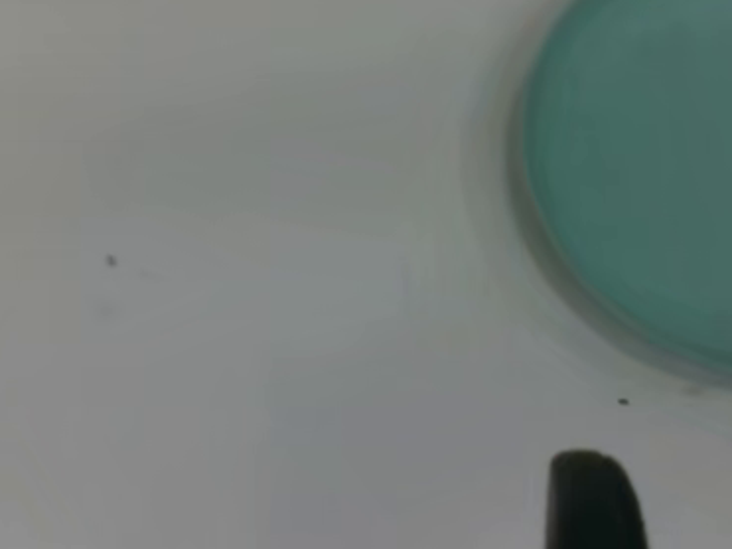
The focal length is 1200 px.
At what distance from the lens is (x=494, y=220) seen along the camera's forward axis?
496 mm

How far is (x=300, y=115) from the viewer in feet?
1.68

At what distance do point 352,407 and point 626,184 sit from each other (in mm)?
147

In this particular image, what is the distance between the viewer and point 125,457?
46.6cm

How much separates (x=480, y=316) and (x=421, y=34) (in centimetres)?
13.0

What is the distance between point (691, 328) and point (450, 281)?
3.84 inches

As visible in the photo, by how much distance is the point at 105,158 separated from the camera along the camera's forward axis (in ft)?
1.66

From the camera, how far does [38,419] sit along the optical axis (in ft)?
1.54

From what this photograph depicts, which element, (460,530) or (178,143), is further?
(178,143)

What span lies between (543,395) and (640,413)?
0.125ft

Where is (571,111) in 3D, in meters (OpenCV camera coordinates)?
(0.087, -0.069, 0.506)

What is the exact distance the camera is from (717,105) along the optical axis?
510mm

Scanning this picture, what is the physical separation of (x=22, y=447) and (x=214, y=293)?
0.303ft

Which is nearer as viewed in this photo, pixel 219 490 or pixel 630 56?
pixel 219 490

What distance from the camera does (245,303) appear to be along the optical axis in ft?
1.59

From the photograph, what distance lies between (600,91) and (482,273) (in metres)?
0.10

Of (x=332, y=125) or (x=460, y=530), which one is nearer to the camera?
(x=460, y=530)

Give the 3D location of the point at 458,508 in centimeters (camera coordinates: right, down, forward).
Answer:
(3.5, 8.9, 45.9)

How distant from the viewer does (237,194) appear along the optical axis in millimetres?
500

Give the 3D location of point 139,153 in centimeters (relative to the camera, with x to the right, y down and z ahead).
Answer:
(-9.4, -5.1, 50.6)

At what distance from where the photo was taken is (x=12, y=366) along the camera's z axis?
18.79 inches
